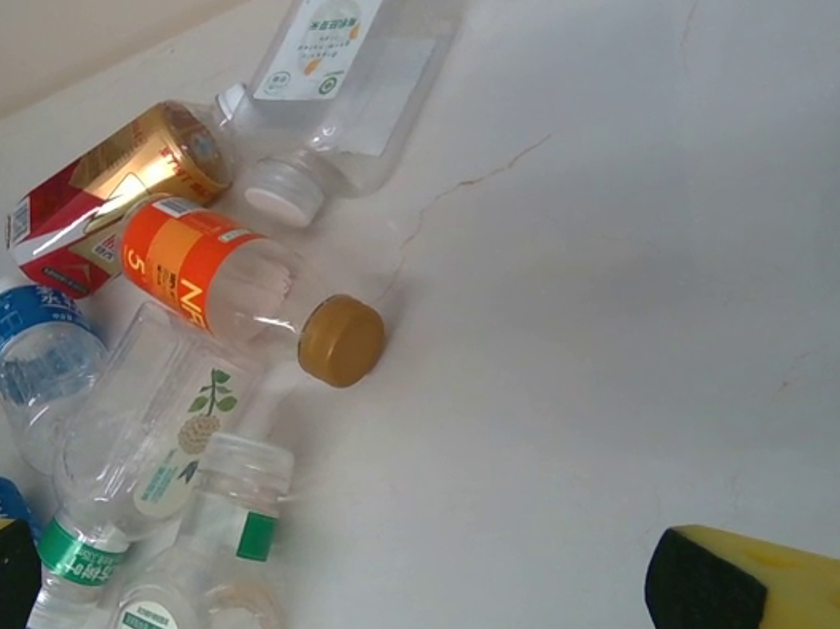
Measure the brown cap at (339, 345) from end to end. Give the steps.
Actual size ≈ 3.7 cm
Edge pixels: (323, 379), (361, 303)
Apparent size = √((361 - 323)² + (379 - 303)²) = 85 px
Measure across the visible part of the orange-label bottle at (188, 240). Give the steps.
Actual size ≈ 5.1 cm
Edge pixels: (158, 296), (206, 210)
Apparent size = √((206 - 158)² + (296 - 210)²) = 98 px
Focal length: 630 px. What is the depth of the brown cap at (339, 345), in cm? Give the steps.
Distance from the camera = focal length × actual size / apparent size = 630 × 3.7 / 85 = 27.4 cm
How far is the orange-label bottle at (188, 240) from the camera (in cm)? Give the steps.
Distance from the camera = focal length × actual size / apparent size = 630 × 5.1 / 98 = 32.8 cm
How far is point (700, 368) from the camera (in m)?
0.230
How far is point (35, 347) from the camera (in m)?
0.356
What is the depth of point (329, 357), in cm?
27.0
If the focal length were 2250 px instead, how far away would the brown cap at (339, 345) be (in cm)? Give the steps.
Distance from the camera = focal length × actual size / apparent size = 2250 × 3.7 / 85 = 97.9 cm
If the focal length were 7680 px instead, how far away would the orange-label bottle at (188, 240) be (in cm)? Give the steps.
Distance from the camera = focal length × actual size / apparent size = 7680 × 5.1 / 98 = 399.7 cm
